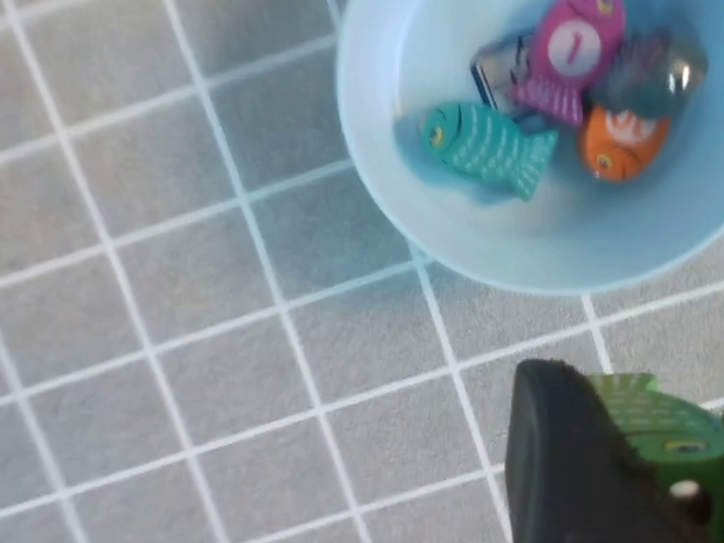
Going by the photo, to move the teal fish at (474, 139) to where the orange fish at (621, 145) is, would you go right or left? Right
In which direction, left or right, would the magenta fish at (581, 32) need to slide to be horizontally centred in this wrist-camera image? Left
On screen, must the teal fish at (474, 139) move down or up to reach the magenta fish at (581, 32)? Up
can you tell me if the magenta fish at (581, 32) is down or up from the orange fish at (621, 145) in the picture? Up
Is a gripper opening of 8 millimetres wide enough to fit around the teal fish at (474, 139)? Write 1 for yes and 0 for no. 0
